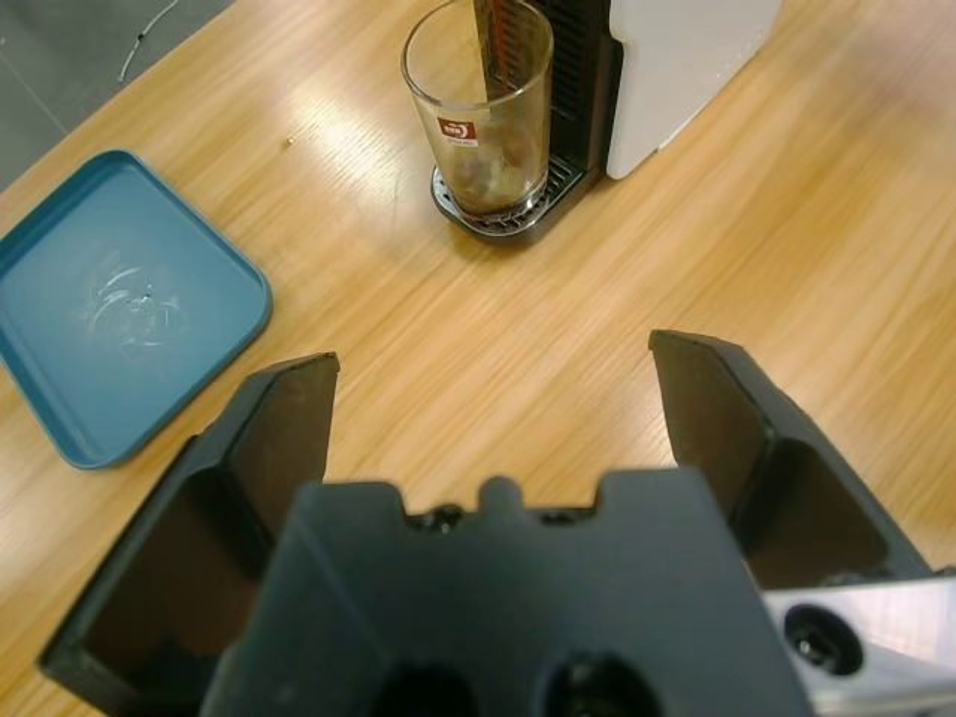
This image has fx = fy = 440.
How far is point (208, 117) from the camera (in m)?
0.365
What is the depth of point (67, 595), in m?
0.257
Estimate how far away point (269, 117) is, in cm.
35.6
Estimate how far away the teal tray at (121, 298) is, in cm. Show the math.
Actual size ~ 17.1 cm
Edges: (22, 392), (200, 217)
Size in pixels = sqrt((200 - 22)**2 + (392 - 217)**2) = 250 px
Depth = focal length * actual size / size in pixels = 440 * 17.1 / 250 = 30.1 cm
